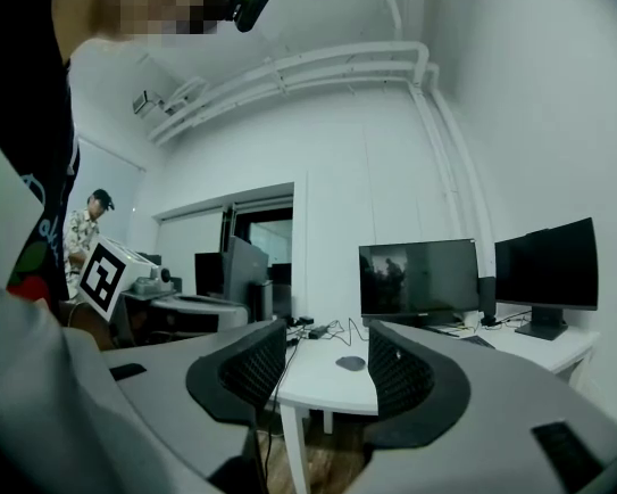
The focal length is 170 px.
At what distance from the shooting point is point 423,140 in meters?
1.007

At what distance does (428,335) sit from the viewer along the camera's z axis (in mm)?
78

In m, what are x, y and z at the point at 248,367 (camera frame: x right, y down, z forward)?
(-0.030, 0.059, 0.073)

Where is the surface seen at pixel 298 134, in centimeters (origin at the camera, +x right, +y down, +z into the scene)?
(-10.2, -98.2, 133.7)

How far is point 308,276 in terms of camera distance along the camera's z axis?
3.706 ft

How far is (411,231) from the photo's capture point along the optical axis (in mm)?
970

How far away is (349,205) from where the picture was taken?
3.658 feet

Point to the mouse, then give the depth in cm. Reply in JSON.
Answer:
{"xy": [349, 362], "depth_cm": 52.8}

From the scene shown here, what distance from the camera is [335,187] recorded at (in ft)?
3.813

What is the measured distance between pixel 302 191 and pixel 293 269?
562 mm

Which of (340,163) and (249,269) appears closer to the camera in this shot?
(249,269)

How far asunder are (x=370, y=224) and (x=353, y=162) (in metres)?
0.497

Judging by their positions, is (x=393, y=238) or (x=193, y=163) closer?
(x=393, y=238)

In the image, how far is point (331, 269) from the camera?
1.091m

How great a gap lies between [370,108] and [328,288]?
152.6cm

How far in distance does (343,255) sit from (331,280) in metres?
0.179

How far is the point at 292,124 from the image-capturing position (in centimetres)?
138.0

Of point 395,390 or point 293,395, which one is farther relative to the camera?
point 293,395
